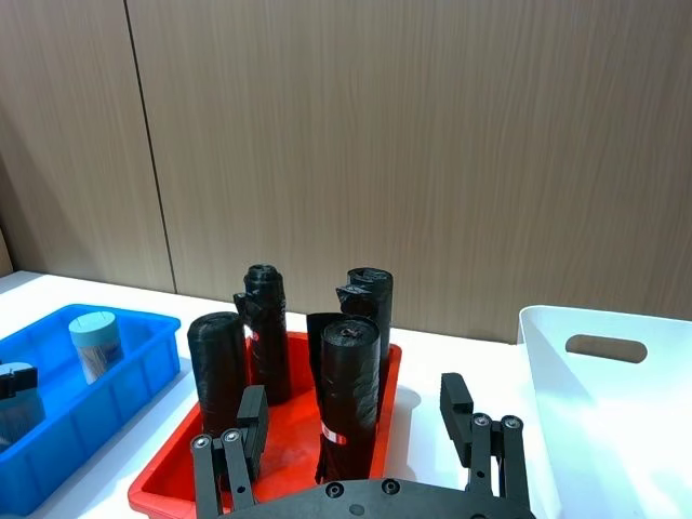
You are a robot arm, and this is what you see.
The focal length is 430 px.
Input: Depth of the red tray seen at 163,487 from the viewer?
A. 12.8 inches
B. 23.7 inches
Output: A. 12.8 inches
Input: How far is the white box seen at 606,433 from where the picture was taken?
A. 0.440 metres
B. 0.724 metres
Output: A. 0.440 metres
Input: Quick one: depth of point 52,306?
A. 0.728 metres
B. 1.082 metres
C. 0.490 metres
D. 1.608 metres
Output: A. 0.728 metres
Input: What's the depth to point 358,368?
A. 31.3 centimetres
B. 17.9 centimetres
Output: A. 31.3 centimetres
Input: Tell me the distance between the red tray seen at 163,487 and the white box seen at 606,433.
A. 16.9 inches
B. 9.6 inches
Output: A. 16.9 inches
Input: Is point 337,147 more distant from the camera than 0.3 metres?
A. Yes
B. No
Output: A. Yes
